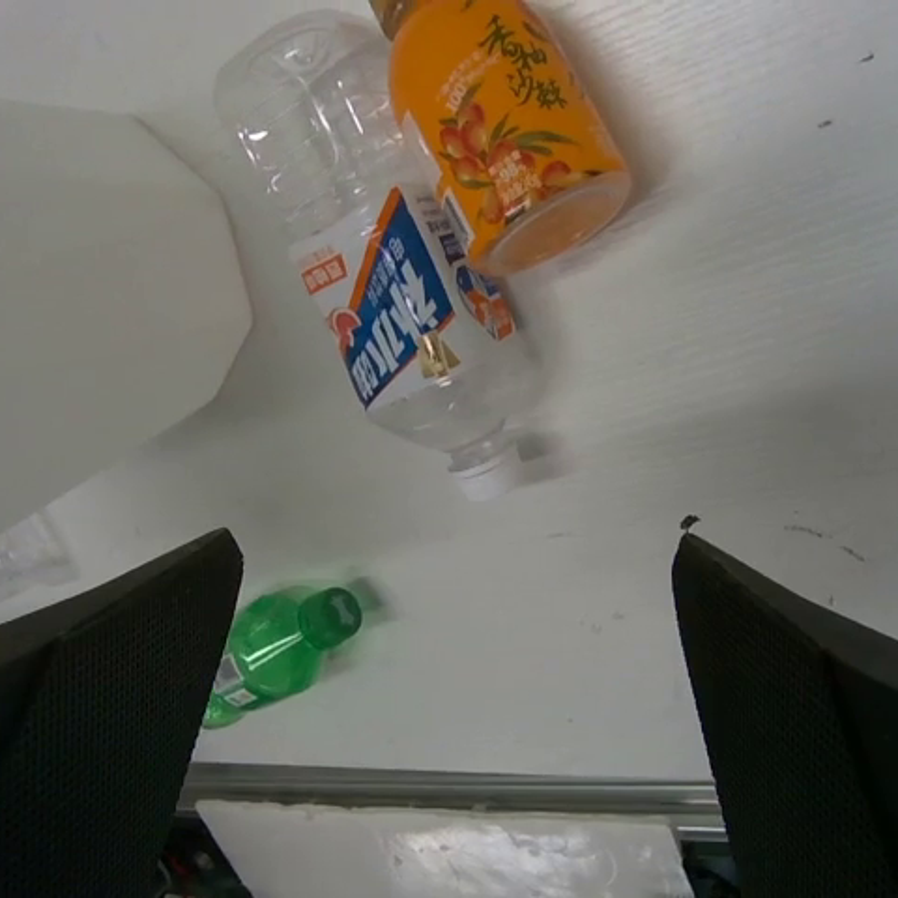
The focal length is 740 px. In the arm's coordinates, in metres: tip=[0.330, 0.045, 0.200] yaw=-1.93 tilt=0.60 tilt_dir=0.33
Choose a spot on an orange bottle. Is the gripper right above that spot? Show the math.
Orange bottle: pixel (504, 126)
Where the gripper would land: (650, 328)
Error right in the picture ≈ -0.039 m
Error up in the picture ≈ 0.077 m
Picture right, in the arm's axes = (cos(yaw), sin(yaw)) = (cos(-1.93), sin(-1.93)) = (-0.352, -0.936)
Picture up, in the arm's axes = (-sin(yaw), cos(yaw)) = (0.936, -0.352)
Move = error right × picture right + error up × picture up = -0.039 × (-0.352, -0.936) + 0.077 × (0.936, -0.352) = (0.086, 0.009) m
Target = tip + move = (0.330, 0.045) + (0.086, 0.009) = (0.416, 0.054) m
Distance to move = √(0.086² + 0.009²) = 0.086 m
Lined up (within 0.02 m)? 0.086 ≥ 0.02, so no
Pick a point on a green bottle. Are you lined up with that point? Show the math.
Green bottle: pixel (279, 640)
Where the gripper would land: (650, 328)
Error right in the picture ≈ -0.181 m
Error up in the picture ≈ -0.190 m
Picture right, in the arm's axes = (cos(yaw), sin(yaw)) = (cos(-1.93), sin(-1.93)) = (-0.352, -0.936)
Picture up, in the arm's axes = (-sin(yaw), cos(yaw)) = (0.936, -0.352)
Move = error right × picture right + error up × picture up = -0.181 × (-0.352, -0.936) + (-0.190) × (0.936, -0.352) = (-0.114, 0.236) m
Target = tip + move = (0.330, 0.045) + (-0.114, 0.236) = (0.216, 0.281) m
Distance to move = √((-0.114)² + 0.236²) = 0.262 m
Lined up (within 0.02 m)? 0.262 ≥ 0.02, so no
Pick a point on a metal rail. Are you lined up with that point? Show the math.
Metal rail: pixel (685, 803)
Where the gripper would land: (650, 328)
Error right in the picture ≈ 0.047 m
Error up in the picture ≈ -0.265 m
Picture right, in the arm's axes = (cos(yaw), sin(yaw)) = (cos(-1.93), sin(-1.93)) = (-0.352, -0.936)
Picture up, in the arm's axes = (-sin(yaw), cos(yaw)) = (0.936, -0.352)
Move = error right × picture right + error up × picture up = 0.047 × (-0.352, -0.936) + (-0.265) × (0.936, -0.352) = (-0.265, 0.049) m
Target = tip + move = (0.330, 0.045) + (-0.265, 0.049) = (0.065, 0.094) m
Distance to move = √((-0.265)² + 0.049²) = 0.269 m
Lined up (within 0.02 m)? 0.269 ≥ 0.02, so no
